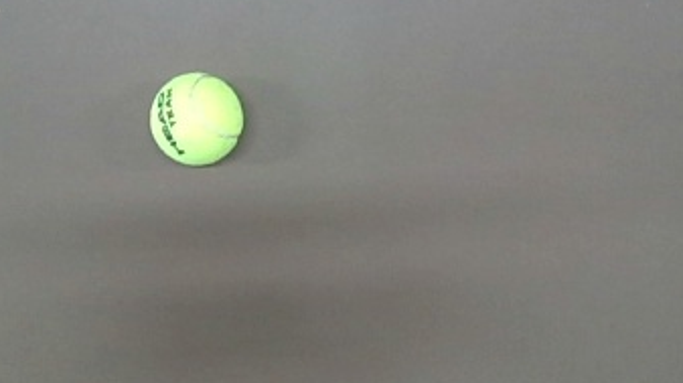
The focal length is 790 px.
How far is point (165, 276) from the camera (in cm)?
61.3
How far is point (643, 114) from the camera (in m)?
0.61
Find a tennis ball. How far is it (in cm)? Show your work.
Pixel: (195, 116)
Opposite edges: (150, 119), (242, 119)
Size in pixels = 242 - 150 = 92 px
Physical size ≈ 6.4 cm
Depth = focal length × physical size / size in pixels = 790 × 6.4 / 92 = 55.0 cm
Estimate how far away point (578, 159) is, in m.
0.61
